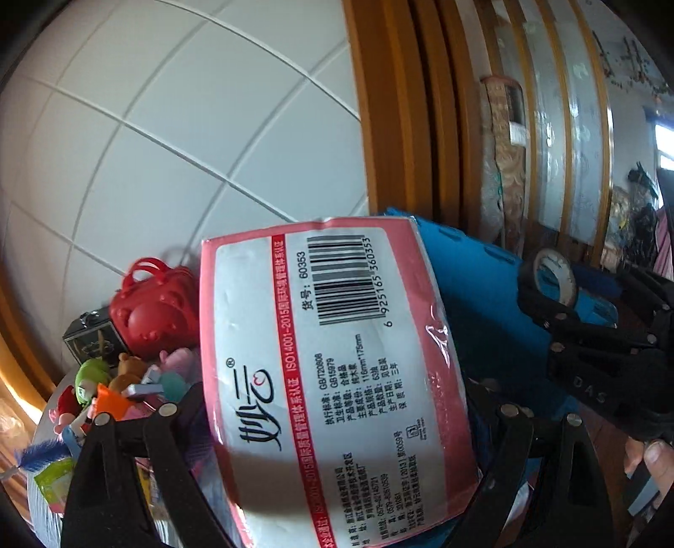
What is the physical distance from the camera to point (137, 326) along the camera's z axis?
556mm

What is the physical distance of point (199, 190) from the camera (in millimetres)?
641

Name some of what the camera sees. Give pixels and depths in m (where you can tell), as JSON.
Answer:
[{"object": "red toy handbag", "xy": [156, 312], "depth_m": 0.572}, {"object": "blue box", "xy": [476, 295], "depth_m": 0.412}, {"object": "small black box", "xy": [91, 337]}, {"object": "tape roll", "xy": [544, 256]}]

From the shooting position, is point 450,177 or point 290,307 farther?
point 450,177

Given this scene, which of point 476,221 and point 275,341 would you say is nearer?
point 275,341

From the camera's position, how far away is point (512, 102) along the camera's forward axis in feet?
2.297

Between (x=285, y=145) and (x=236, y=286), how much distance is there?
2.427 feet

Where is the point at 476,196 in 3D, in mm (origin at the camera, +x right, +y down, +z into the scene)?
(553, -352, 873)

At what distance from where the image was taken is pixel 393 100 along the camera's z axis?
24.76 inches

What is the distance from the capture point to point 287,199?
0.761m

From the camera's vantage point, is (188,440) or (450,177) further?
(450,177)

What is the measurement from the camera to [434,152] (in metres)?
0.749

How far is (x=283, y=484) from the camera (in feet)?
0.200

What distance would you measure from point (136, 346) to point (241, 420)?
0.762m

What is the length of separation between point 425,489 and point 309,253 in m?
0.091

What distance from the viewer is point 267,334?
0.079 meters

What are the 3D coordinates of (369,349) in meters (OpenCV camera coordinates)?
(0.010, 0.020, 0.079)

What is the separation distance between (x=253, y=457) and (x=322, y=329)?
0.048 metres
